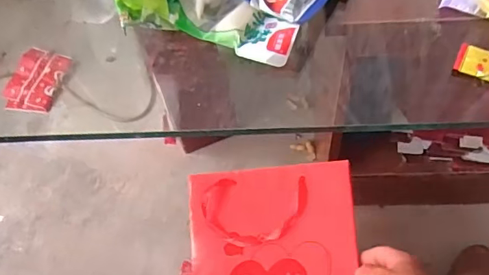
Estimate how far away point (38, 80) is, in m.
1.02
